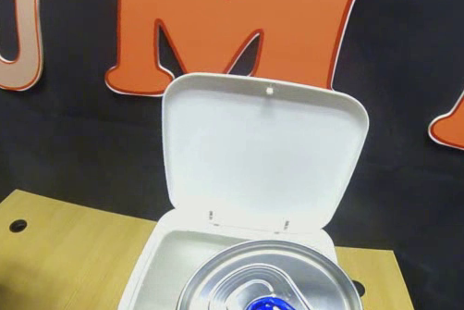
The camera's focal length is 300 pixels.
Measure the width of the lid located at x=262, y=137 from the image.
7.5 inches or so.
